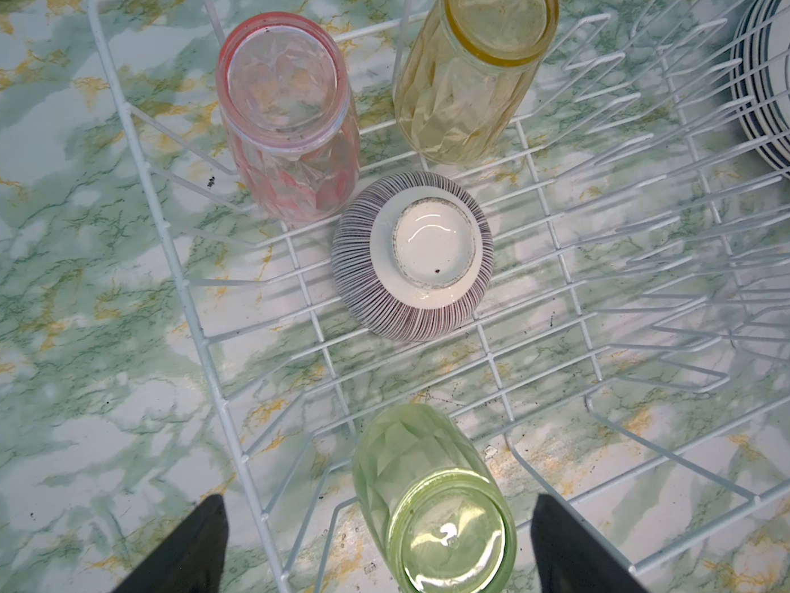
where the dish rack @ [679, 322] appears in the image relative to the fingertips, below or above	Above.
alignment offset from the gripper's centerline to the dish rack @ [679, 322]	Right 27 cm and down 8 cm.
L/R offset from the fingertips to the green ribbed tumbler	Right 3 cm.
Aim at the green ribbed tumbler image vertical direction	Down.
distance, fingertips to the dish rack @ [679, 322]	36 cm.
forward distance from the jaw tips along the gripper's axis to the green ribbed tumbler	6 cm.
